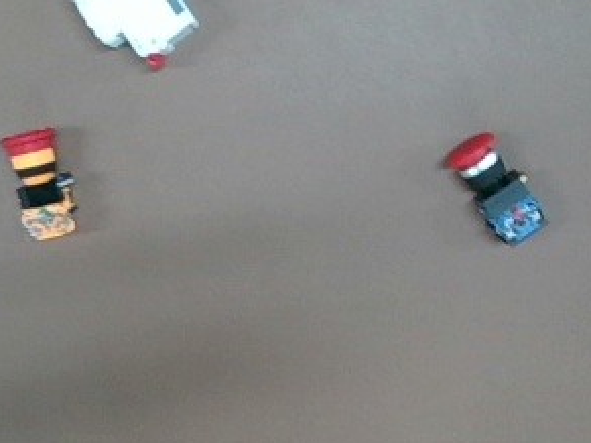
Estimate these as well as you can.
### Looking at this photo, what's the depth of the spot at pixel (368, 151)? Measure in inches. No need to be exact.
Maybe 23 inches.

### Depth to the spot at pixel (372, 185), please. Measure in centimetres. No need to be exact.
Around 59 centimetres.

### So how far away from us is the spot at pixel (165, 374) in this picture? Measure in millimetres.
604 millimetres from the camera.

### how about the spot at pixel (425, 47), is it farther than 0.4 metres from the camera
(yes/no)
yes

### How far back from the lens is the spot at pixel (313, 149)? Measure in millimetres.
Estimated at 582 millimetres.

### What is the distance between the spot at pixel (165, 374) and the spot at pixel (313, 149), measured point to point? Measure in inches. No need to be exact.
It's about 8 inches.

